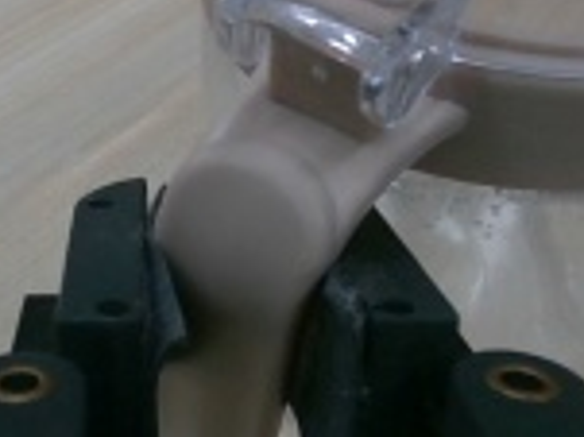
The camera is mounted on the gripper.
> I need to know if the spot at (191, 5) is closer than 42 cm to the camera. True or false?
true
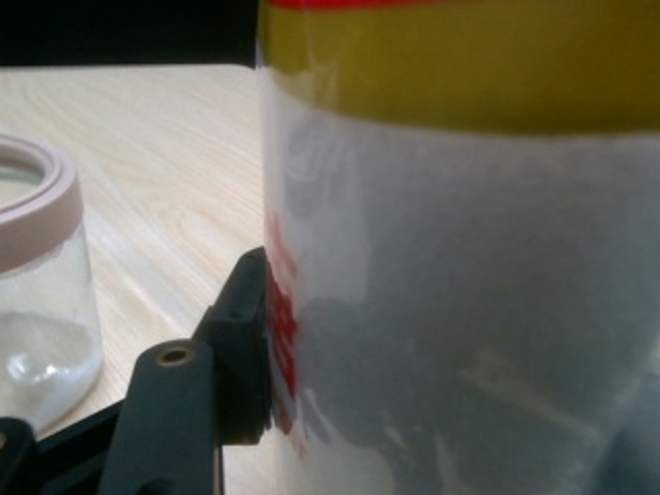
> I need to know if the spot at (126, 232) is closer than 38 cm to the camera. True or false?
true
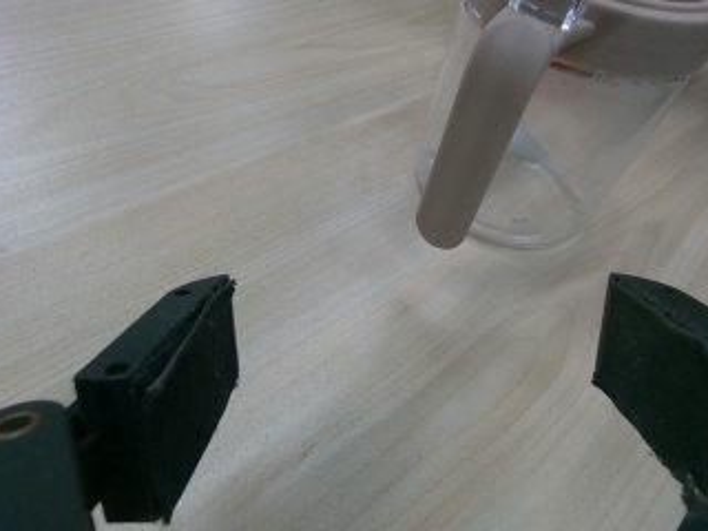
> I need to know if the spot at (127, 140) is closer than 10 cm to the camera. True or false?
false
